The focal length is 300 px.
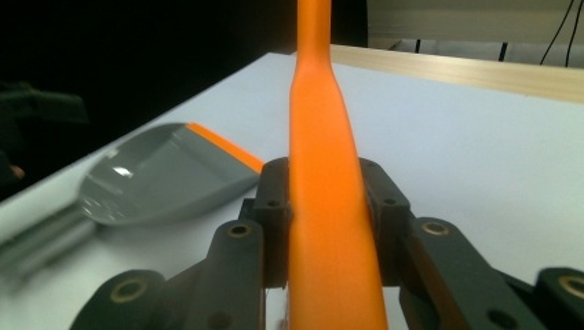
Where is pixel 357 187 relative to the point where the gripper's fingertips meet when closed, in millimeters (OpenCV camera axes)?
(10, 0, -29)

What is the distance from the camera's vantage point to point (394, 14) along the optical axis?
1370mm

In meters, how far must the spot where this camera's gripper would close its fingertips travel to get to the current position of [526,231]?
0.154

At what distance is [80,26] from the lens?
0.586 metres

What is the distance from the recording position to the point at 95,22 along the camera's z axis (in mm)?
601

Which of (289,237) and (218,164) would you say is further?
(218,164)

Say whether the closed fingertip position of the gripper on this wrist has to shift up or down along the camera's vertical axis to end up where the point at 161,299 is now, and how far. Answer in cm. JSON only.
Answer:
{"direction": "down", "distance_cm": 2.0}

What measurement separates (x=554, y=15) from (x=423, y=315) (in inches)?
54.31

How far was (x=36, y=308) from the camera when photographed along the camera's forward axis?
233 millimetres

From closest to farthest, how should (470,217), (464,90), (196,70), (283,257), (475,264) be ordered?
(475,264)
(283,257)
(470,217)
(464,90)
(196,70)

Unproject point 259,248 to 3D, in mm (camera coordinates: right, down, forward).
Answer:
(-7, 18, 64)

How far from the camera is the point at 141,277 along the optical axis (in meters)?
0.061

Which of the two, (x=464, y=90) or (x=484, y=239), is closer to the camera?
(x=484, y=239)

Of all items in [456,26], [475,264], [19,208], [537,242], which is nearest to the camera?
[475,264]

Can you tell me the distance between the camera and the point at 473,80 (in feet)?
1.133

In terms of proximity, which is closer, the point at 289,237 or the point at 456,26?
the point at 289,237

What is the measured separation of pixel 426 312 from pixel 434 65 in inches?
15.93

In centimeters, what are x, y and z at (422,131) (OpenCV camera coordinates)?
(12.0, -3.0, 27.5)

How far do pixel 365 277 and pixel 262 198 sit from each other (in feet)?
0.105

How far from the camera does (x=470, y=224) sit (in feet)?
0.634

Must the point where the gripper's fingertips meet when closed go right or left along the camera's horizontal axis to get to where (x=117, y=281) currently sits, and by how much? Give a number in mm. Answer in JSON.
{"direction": "left", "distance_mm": 44}

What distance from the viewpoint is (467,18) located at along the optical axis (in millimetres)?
1181

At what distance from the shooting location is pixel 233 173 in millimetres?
290

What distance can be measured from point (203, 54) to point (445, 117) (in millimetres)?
666

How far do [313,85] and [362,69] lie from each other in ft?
1.078

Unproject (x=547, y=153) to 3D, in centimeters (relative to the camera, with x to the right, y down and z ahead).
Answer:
(18.9, -0.8, 22.0)

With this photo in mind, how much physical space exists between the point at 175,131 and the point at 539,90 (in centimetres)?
41.1
